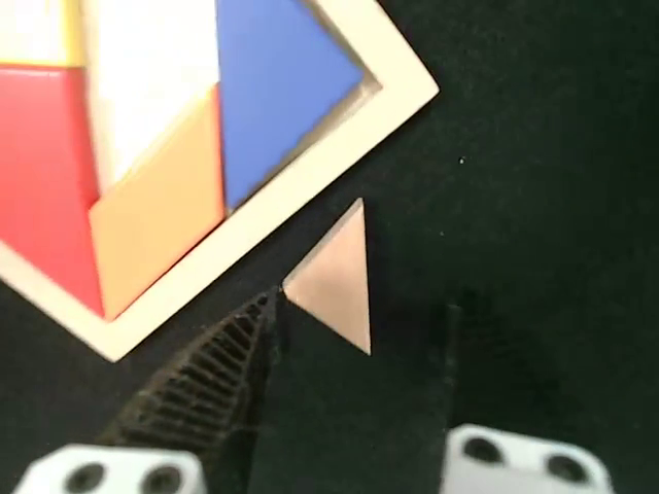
Checking: how far is the point at (517, 244) from my camera right now? No need to be exact.
141 mm
The point at (242, 394) — depth? No need to be exact.
92 mm
Is the point at (222, 90) farther from the camera than the point at (96, 465)?
Yes
depth of the point at (23, 271)
No need to be exact.
134 mm
The point at (205, 412) and the point at (378, 411): which one is nearer to the camera?
The point at (205, 412)
How far are the point at (242, 394) and the point at (378, 411) from each other? No need to be exact.
85 mm
How far from the point at (23, 271) is the point at (222, 90)? No need to be exact.
78 mm
